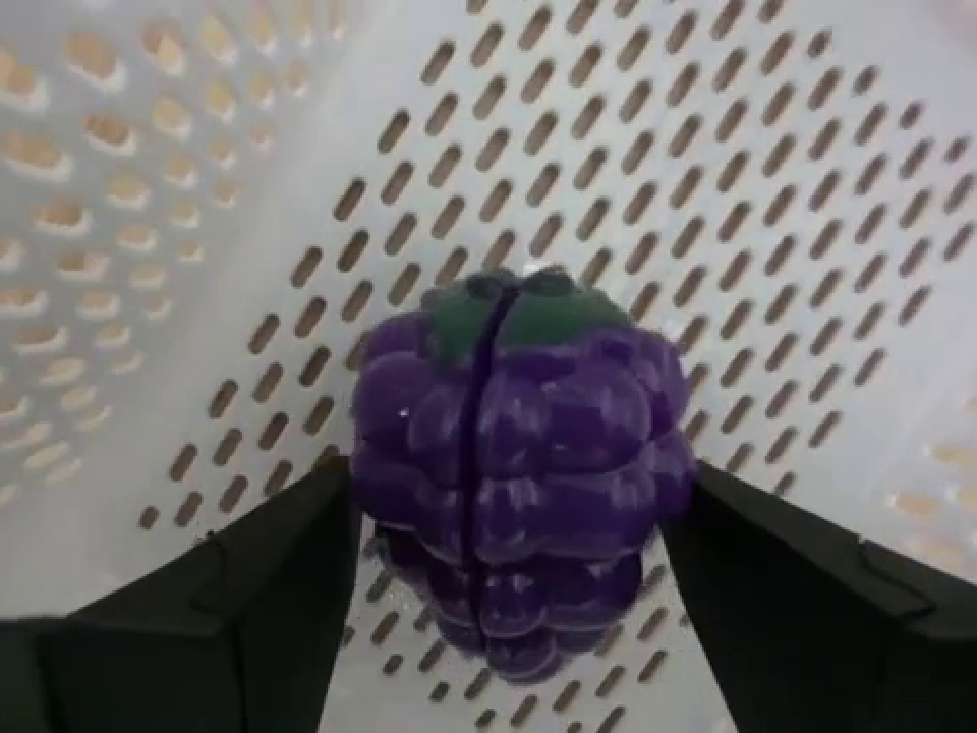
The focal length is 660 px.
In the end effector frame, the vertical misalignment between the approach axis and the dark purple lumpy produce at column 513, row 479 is 16 mm up.
